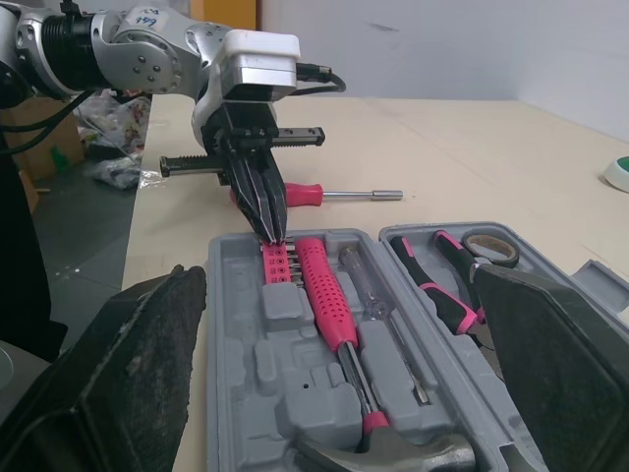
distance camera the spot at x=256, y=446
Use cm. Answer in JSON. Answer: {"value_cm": 16.6}
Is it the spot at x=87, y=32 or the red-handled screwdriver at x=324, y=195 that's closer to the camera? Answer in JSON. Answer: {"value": "spot at x=87, y=32"}
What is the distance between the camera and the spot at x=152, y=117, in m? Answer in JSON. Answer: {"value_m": 0.549}
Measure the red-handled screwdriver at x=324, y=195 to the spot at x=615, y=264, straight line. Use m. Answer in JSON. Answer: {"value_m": 0.263}
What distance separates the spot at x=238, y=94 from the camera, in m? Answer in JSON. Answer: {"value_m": 0.243}
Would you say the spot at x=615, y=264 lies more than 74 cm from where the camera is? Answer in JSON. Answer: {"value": false}
